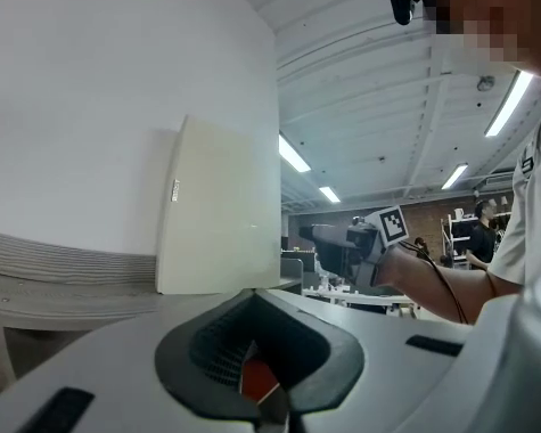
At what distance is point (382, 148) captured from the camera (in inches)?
100.69

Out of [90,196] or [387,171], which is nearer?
[90,196]

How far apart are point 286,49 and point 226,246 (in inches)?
66.87

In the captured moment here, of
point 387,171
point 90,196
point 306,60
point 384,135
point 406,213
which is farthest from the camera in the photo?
point 406,213

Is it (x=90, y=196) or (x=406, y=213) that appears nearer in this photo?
(x=90, y=196)

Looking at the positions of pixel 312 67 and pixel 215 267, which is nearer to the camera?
pixel 215 267

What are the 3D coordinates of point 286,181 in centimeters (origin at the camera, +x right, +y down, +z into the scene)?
(37.1, -78.8, 386.4)

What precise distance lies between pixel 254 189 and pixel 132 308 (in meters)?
0.29

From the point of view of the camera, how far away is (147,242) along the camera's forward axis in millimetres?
268

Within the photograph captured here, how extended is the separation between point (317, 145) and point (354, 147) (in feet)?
2.12

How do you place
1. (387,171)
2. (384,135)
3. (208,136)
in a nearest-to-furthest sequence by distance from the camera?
(208,136)
(384,135)
(387,171)

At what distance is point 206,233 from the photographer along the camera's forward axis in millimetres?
273

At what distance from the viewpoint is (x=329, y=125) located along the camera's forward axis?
2.13 m

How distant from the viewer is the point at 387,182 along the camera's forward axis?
3.95m

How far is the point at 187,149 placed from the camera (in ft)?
0.86

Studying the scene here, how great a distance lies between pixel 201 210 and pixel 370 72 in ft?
6.65

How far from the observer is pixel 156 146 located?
0.28 m

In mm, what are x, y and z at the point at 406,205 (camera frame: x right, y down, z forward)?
(3908, -242, 4354)

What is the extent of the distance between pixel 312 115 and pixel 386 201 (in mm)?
3889

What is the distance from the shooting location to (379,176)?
3593mm

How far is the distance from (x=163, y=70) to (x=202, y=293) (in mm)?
494

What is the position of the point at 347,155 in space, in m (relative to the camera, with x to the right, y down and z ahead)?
(1.404, -1.065, 2.865)

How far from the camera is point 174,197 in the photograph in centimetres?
24.2
